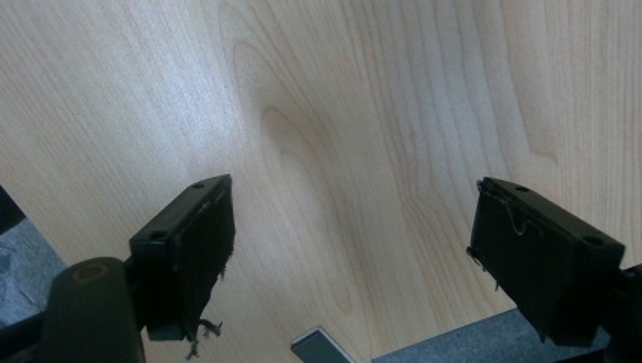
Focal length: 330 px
(1) Need depth of pixel (174, 106) from the camera. Use centimeters. Just the number.
Solution: 14.1
(2) Compute the norm of the vector from pixel (613, 229) to pixel (174, 106). Use centimeters. Just the number.
Solution: 24.5
(3) Find the depth of pixel (554, 276). Use centimeters. Just the number.
Solution: 7.0
(4) Can you tell if pixel (613, 229) is closer to the camera than pixel (288, 170)?
Solution: Nope.
(5) Which lies at a shorter distance from the camera: pixel (71, 188) or pixel (385, 286)?
Solution: pixel (71, 188)
